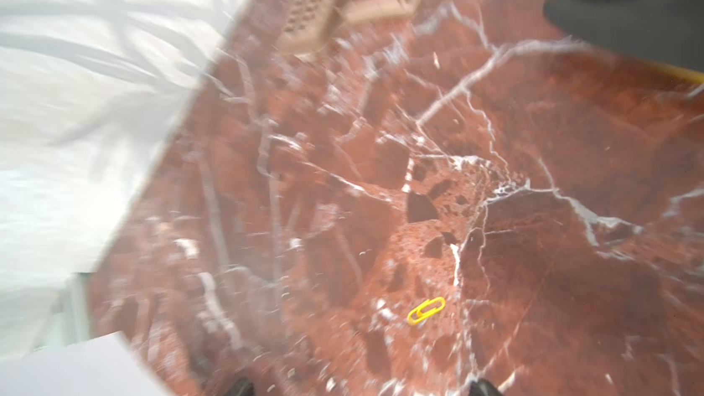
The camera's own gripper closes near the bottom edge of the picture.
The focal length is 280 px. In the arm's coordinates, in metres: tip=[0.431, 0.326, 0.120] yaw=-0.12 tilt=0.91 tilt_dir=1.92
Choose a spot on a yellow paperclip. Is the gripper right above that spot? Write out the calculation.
Yellow paperclip: pixel (417, 312)
Going straight down, the gripper lands at: (444, 362)
Offset right in the picture ~ -0.017 m
Offset up in the picture ~ 0.030 m
Picture right, in the arm's axes = (cos(yaw), sin(yaw)) = (cos(-0.12), sin(-0.12)) = (0.993, -0.120)
Picture up, in the arm's axes = (-sin(yaw), cos(yaw)) = (0.120, 0.993)
Move = offset right * picture right + offset up * picture up = -0.017 * (0.993, -0.120) + 0.030 * (0.120, 0.993) = (-0.013, 0.032) m
New position = tip + move = (0.431, 0.326) + (-0.013, 0.032) = (0.418, 0.358) m
Length of the move = sqrt((-0.013)**2 + 0.032**2) = 0.035 m
Lined up (within 0.02 m)? 0.035 >= 0.02, so no
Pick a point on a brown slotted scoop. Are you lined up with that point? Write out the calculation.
Brown slotted scoop: pixel (322, 10)
Going straight down, the gripper lands at: (444, 362)
Offset right in the picture ~ -0.100 m
Offset up in the picture ~ 0.332 m
Picture right, in the arm's axes = (cos(yaw), sin(yaw)) = (cos(-0.12), sin(-0.12)) = (0.993, -0.120)
Picture up, in the arm's axes = (-sin(yaw), cos(yaw)) = (0.120, 0.993)
Move = offset right * picture right + offset up * picture up = -0.100 * (0.993, -0.120) + 0.332 * (0.120, 0.993) = (-0.059, 0.342) m
New position = tip + move = (0.431, 0.326) + (-0.059, 0.342) = (0.372, 0.668) m
Length of the move = sqrt((-0.059)**2 + 0.342**2) = 0.347 m
Lined up (within 0.02 m)? 0.347 >= 0.02, so no
